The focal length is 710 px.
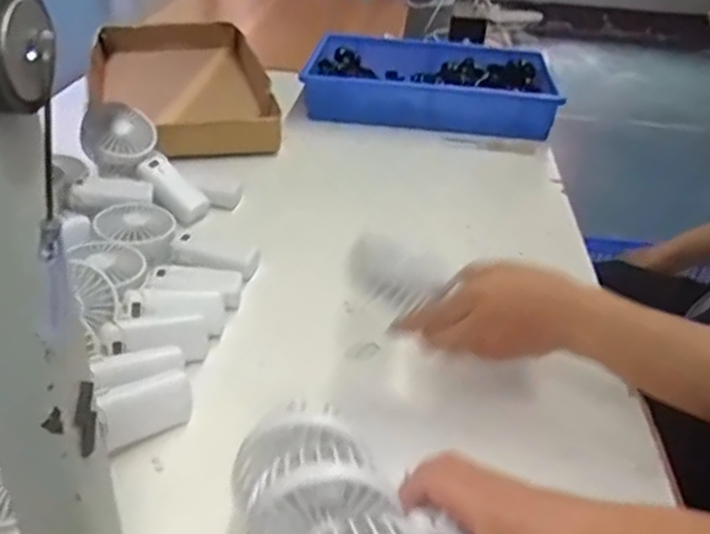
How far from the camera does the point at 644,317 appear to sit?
0.560 metres

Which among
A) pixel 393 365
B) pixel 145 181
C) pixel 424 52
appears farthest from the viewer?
pixel 424 52

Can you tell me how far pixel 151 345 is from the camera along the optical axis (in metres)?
0.611

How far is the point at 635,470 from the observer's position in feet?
1.915

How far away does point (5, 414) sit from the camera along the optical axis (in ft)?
1.079

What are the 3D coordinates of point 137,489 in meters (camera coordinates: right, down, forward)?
(-0.163, 0.167, 0.532)

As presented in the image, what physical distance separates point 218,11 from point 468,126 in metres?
1.075

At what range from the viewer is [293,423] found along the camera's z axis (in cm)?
42.4

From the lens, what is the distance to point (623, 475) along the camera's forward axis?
583 mm

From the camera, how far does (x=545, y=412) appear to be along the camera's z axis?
629 mm

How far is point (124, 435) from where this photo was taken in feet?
1.768

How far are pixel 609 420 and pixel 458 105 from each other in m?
0.644

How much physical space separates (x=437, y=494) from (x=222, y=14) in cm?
179.5

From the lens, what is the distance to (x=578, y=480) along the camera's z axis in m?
0.592

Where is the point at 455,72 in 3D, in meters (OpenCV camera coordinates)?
(0.179, -0.345, 1.260)

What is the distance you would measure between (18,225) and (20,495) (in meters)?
0.167

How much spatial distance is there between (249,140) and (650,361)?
0.660 metres

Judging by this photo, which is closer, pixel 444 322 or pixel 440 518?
pixel 440 518

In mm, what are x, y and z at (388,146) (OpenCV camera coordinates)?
(52, -185, 1086)

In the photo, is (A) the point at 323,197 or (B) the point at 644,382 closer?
(B) the point at 644,382

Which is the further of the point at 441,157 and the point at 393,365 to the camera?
the point at 441,157

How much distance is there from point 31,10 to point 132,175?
62.6cm

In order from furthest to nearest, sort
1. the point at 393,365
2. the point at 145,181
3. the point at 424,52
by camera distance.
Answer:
1. the point at 424,52
2. the point at 145,181
3. the point at 393,365
